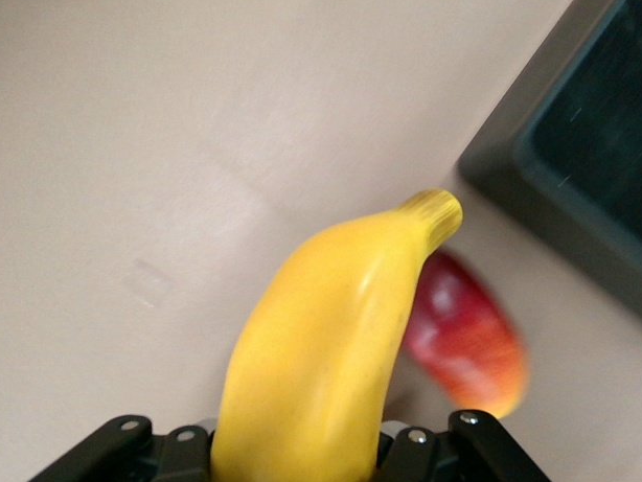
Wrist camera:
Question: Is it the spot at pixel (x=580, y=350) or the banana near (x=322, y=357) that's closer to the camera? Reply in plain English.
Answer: Checking the spot at pixel (x=580, y=350) against the banana near (x=322, y=357), the one with less depth is the banana near (x=322, y=357).

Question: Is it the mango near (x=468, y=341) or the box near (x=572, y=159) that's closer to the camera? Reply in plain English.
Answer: Checking the mango near (x=468, y=341) against the box near (x=572, y=159), the one with less depth is the mango.

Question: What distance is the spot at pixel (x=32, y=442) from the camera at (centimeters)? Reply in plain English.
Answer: The range from the camera to the spot at pixel (x=32, y=442) is 26.9 centimeters.

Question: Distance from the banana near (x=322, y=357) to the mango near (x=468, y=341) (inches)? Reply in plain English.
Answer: The real-world distance between the mango near (x=468, y=341) and the banana near (x=322, y=357) is approximately 6.2 inches.

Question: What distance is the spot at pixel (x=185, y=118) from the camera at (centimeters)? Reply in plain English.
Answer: In camera coordinates, the spot at pixel (x=185, y=118) has a depth of 26.7 centimeters.

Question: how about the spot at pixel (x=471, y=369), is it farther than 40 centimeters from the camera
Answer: no

